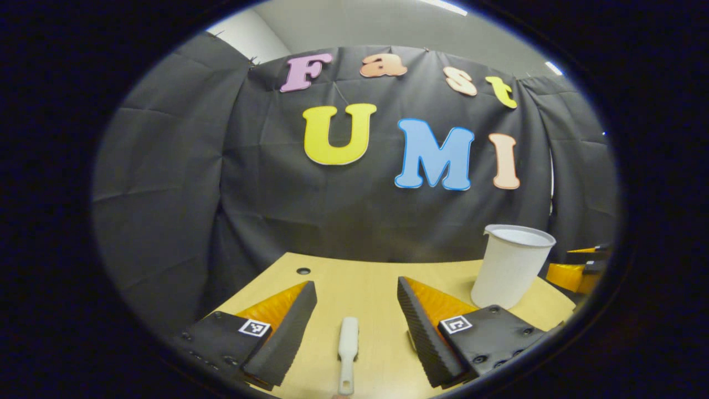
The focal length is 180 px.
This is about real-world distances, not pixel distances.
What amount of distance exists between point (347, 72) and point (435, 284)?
4.270 feet

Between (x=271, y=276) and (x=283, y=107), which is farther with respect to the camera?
(x=283, y=107)

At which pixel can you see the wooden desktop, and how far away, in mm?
(365, 282), 573 mm

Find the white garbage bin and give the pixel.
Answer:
(513, 272)

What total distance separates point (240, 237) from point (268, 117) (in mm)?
841

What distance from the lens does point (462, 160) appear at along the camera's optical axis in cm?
74.3

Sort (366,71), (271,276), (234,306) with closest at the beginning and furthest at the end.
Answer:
(234,306) → (271,276) → (366,71)

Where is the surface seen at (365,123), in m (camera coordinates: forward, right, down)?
(0.804, 0.058, -0.444)

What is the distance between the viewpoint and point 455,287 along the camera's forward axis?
1.630 feet

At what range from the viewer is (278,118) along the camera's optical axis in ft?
2.811

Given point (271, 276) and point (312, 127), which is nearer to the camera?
point (271, 276)

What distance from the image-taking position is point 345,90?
0.816m

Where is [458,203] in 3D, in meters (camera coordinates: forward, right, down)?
(0.765, 0.515, 0.007)

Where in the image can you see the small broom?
(348, 355)

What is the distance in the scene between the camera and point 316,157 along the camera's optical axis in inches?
33.62

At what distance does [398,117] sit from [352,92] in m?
0.319

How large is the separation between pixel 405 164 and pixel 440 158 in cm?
17.9

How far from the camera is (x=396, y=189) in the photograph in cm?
79.7

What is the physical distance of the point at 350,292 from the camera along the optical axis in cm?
50.7

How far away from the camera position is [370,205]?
81.8cm
